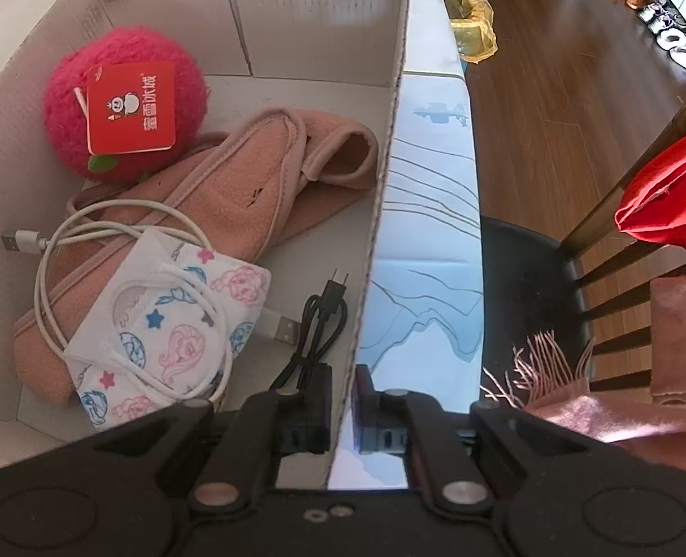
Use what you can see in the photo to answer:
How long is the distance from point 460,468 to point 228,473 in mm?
39

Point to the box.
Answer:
(391, 125)

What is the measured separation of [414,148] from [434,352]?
115mm

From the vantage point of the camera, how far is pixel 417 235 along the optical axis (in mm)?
211

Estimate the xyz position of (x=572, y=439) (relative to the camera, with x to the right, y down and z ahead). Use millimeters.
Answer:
(43, 31, 67)

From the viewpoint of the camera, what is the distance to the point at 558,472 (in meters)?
0.059

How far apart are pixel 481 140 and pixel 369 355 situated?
112.8cm

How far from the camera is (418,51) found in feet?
0.818

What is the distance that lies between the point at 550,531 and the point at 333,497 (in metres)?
0.033

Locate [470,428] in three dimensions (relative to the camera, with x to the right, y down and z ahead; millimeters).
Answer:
(27, 32, 83)

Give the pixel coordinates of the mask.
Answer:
(171, 317)

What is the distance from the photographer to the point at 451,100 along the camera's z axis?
0.791 feet

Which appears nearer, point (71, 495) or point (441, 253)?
point (71, 495)

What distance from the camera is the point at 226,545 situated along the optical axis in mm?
47

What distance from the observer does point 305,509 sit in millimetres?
56

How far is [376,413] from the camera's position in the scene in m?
0.096

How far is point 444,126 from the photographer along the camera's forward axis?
235 millimetres

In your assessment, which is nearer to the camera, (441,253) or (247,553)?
(247,553)

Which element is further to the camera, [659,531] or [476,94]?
[476,94]
